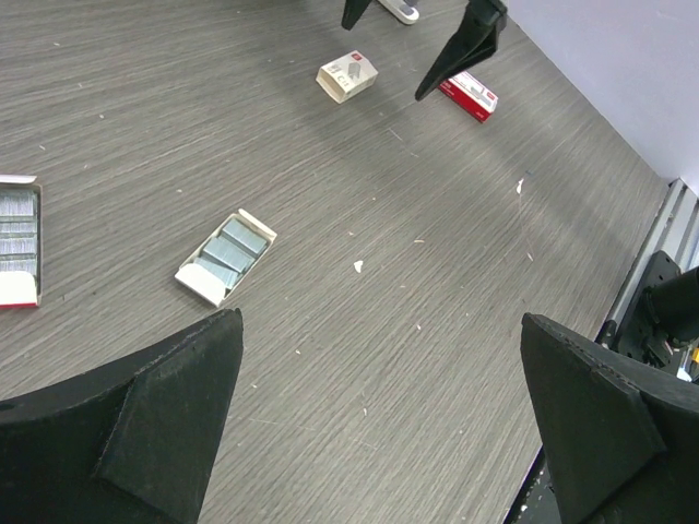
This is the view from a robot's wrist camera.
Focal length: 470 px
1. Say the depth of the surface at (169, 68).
36.2 cm
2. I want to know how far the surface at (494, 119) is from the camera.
52.2 cm
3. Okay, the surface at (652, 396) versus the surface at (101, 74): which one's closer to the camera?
the surface at (652, 396)
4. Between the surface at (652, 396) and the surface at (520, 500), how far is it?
28.0 cm
